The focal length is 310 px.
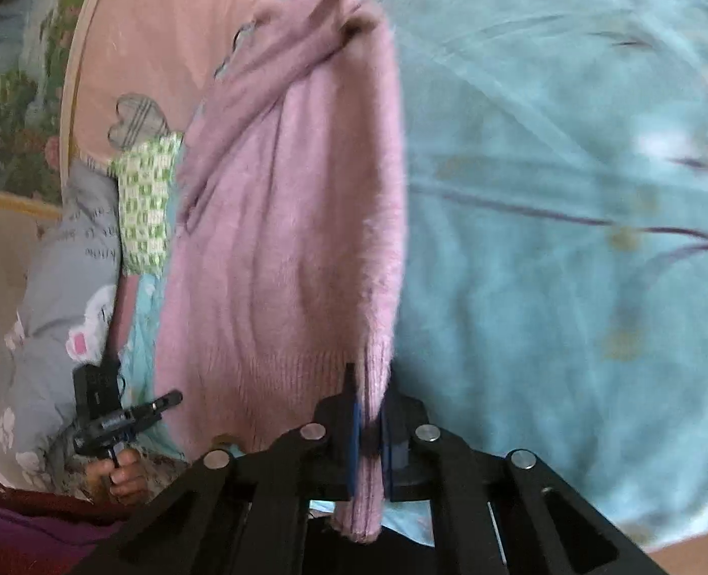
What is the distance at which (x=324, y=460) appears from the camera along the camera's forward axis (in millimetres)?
69

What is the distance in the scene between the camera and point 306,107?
222mm

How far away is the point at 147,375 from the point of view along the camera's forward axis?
0.574 m

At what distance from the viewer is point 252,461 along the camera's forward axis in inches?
2.54

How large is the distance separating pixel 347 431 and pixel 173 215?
27.64 inches

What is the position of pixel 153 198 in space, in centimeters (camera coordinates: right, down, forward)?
(-47.8, -21.3, 61.1)

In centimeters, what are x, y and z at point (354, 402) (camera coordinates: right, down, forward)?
(0.0, 3.4, 8.8)

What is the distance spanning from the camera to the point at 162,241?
0.626m

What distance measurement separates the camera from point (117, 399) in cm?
57.8

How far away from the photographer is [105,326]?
1.832ft

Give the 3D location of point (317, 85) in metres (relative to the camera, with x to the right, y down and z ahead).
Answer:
(-0.032, -0.171, 0.223)

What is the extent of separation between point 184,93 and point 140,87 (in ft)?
0.356

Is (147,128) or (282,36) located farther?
(147,128)

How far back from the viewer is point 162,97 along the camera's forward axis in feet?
1.596

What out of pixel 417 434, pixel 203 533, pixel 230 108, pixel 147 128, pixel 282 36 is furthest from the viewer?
pixel 147 128

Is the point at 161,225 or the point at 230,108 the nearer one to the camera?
the point at 230,108

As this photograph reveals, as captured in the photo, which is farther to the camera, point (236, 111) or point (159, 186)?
point (159, 186)

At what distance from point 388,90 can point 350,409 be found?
13.5 cm

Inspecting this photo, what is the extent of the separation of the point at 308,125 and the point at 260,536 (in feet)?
0.772

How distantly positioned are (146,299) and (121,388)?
239 millimetres

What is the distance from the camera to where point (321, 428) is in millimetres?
75

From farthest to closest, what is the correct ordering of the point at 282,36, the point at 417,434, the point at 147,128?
the point at 147,128 > the point at 282,36 > the point at 417,434

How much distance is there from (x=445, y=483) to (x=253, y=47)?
49.3cm
